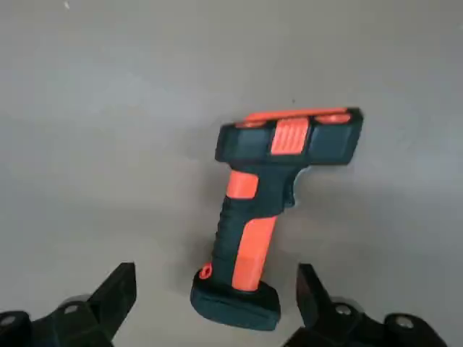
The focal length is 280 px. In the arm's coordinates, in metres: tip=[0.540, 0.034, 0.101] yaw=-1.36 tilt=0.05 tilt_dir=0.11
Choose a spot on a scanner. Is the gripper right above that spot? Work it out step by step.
Scanner: pixel (253, 210)
Where the gripper would land: (223, 236)
Offset right in the image ≈ 0.023 m
Offset up in the image ≈ 0.022 m
Image right, in the arm's axes = (cos(yaw), sin(yaw)) = (cos(-1.36), sin(-1.36)) = (0.209, -0.978)
Image up, in the arm's axes = (-sin(yaw), cos(yaw)) = (0.978, 0.209)
Move = offset right · image right + offset up · image up = 0.023 · (0.209, -0.978) + 0.022 · (0.978, 0.209) = (0.026, -0.018) m
New position = tip + move = (0.540, 0.034) + (0.026, -0.018) = (0.566, 0.016) m
Distance to move = √(0.026² + (-0.018)²) = 0.032 m
Lined up (within 0.02 m)? 0.032 ≥ 0.02, so no
